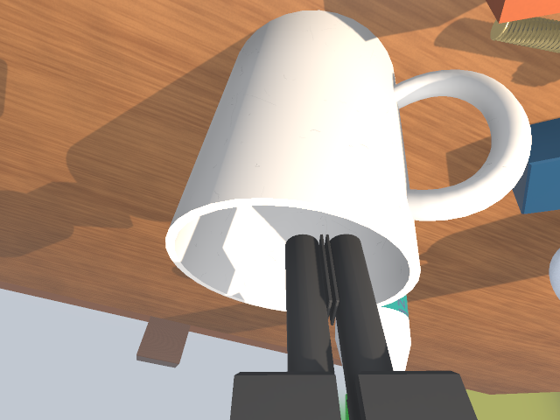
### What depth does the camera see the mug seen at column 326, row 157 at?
84 millimeters

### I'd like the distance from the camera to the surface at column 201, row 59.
159 millimeters

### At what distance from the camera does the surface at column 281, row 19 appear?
135 millimeters

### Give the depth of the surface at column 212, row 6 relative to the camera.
138 millimeters

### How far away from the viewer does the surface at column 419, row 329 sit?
453 millimeters

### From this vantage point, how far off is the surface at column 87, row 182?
262 millimeters

